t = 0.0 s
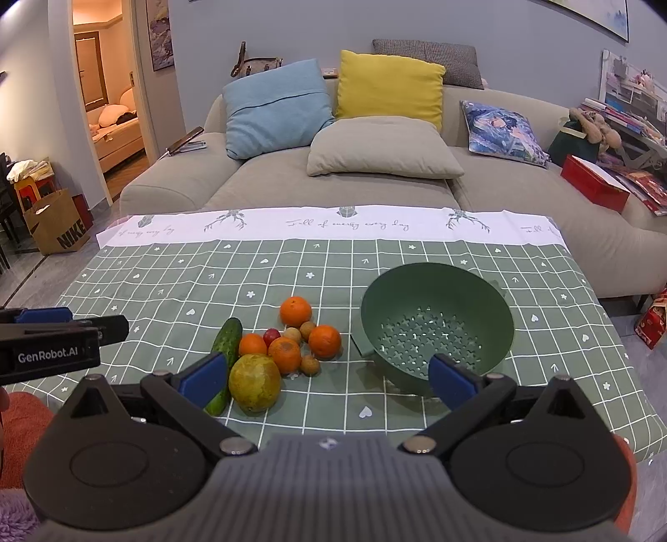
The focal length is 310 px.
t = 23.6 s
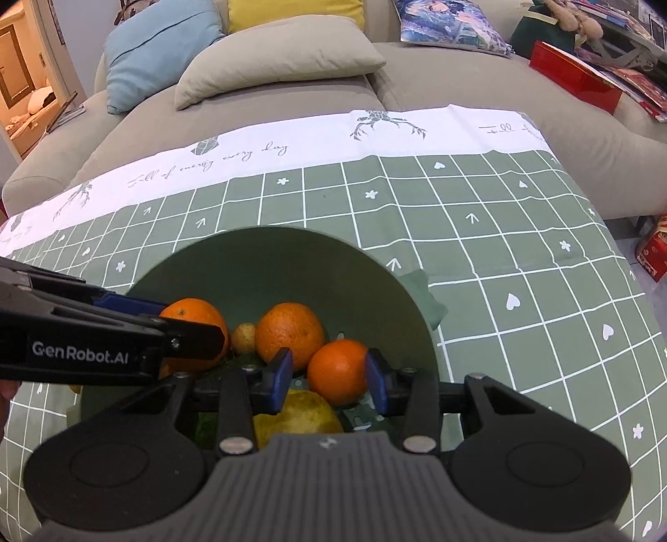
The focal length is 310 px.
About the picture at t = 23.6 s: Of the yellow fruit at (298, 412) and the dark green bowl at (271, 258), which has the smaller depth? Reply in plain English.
I'd say the yellow fruit.
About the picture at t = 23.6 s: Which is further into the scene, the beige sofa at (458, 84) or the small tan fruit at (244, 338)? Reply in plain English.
The beige sofa is further away.
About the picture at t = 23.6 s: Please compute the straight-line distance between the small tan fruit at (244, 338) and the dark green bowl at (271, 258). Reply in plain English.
The distance is about 0.058 m.
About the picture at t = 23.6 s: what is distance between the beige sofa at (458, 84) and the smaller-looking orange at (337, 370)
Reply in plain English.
Straight line: 0.615 m.
